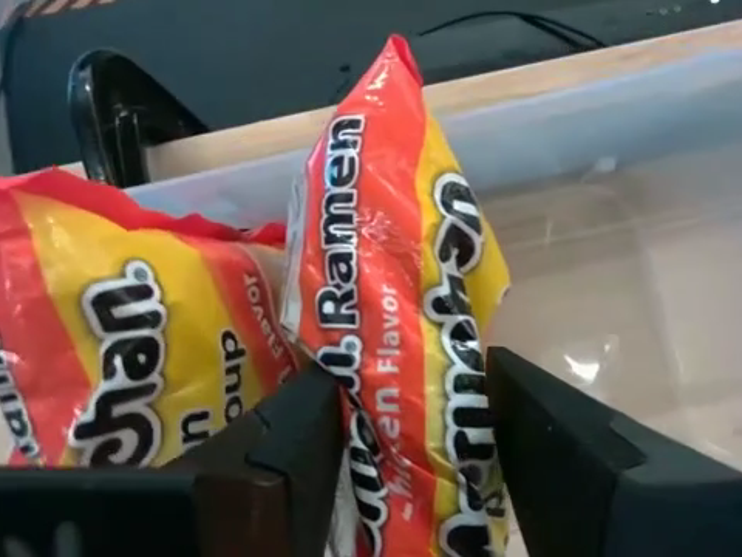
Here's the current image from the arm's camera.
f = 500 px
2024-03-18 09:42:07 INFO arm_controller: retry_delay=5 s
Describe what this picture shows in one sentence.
A black two-fingered gripper is reaching around a red and yellow packet of Maruchan Ramen, with another such packet beside it and a translucent plastic surface behind.
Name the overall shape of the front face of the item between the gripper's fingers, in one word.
Elongated
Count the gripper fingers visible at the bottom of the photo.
Two fingers
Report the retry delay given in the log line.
The retry delay is 5 s.
camera to the orange Maruchan packet at (398, 294) distance pls
Tell me briefly.
89 mm or so.
What is the two-direction offset between the gripper axis and the orange Maruchan packet at (398, 294)? Tell me briefly.
Roughly 6 mm to the left and 23 mm up.
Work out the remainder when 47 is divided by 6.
The remainder is 5
